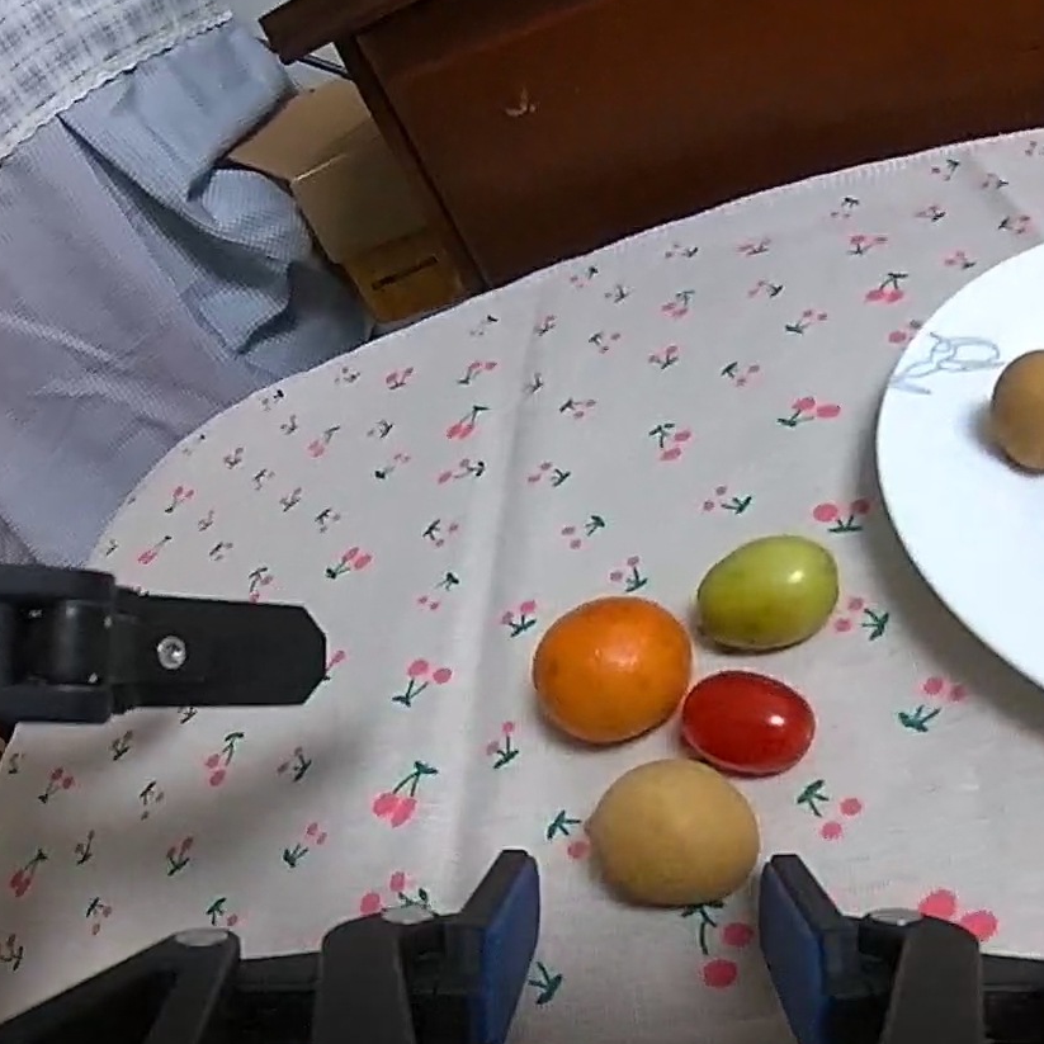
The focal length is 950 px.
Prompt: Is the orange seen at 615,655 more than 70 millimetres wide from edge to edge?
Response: no

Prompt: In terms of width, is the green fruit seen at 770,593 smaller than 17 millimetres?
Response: no

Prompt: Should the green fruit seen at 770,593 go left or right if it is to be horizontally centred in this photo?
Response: left

